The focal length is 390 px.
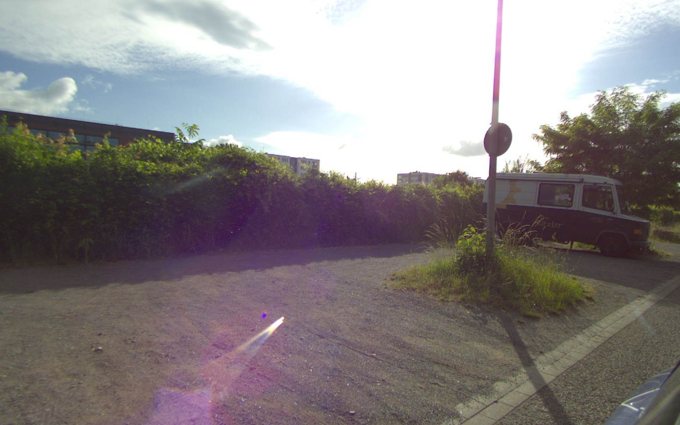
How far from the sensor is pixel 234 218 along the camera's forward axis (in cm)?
943

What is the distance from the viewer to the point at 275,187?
1011cm

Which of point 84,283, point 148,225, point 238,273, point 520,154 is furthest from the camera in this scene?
point 520,154

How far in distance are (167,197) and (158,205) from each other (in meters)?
0.29

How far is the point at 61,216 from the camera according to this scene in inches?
275

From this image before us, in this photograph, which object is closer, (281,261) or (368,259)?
(281,261)

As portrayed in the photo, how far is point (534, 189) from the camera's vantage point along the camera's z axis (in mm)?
14542

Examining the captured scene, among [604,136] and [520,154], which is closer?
[604,136]

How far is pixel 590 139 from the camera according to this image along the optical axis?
14.8 m

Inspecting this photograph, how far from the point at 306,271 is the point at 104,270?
3.45 meters

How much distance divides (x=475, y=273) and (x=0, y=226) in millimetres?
8337

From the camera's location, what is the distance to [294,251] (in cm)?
956

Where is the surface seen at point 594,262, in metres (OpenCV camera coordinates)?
(7.01, 1.32, 10.96)

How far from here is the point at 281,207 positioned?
1028cm

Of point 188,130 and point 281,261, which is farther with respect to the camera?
point 188,130

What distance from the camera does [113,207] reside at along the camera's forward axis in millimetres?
7460

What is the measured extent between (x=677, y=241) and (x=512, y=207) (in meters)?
12.8

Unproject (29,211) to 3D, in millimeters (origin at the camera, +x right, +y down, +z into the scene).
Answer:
(-5495, -12, 6602)

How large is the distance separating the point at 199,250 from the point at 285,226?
8.63ft

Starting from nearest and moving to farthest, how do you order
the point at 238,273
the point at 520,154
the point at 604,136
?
the point at 238,273, the point at 604,136, the point at 520,154

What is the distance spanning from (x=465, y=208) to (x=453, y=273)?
10.6 meters

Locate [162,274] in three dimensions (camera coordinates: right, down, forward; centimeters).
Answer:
(-294, 99, 627)

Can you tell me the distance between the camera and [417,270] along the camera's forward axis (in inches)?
279
